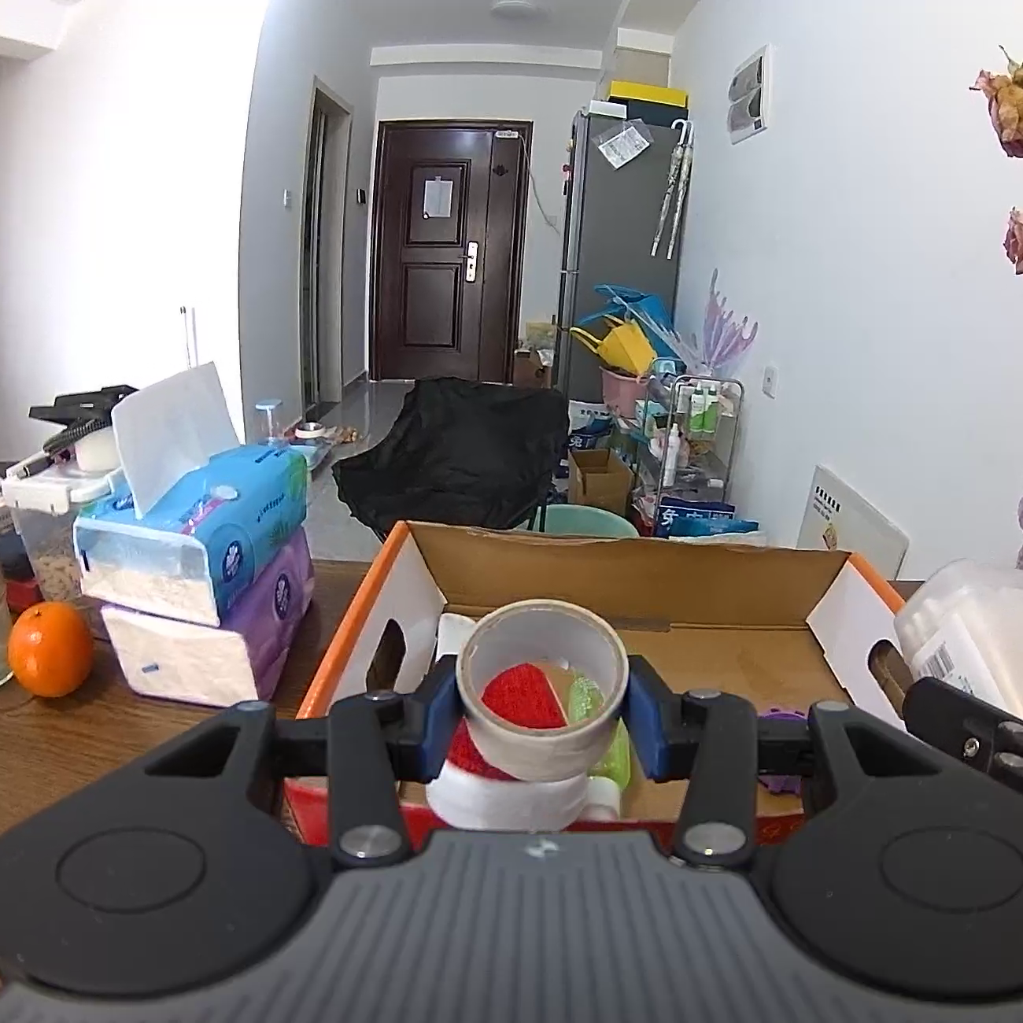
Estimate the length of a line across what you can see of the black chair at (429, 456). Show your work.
Actual size: about 61.8 cm
Edges: (332, 467), (568, 442)
Apparent size = sqrt((568 - 332)^2 + (467 - 442)^2) = 237 px
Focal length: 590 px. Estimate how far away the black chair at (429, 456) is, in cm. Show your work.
Depth = focal length * actual size / apparent size = 590 * 61.8 / 237 = 153.8 cm
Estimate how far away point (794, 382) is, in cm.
153.9
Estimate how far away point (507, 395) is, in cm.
160.4
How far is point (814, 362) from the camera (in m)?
1.421
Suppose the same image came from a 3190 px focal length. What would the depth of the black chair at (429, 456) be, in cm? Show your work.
Depth = focal length * actual size / apparent size = 3190 * 61.8 / 237 = 831.8 cm
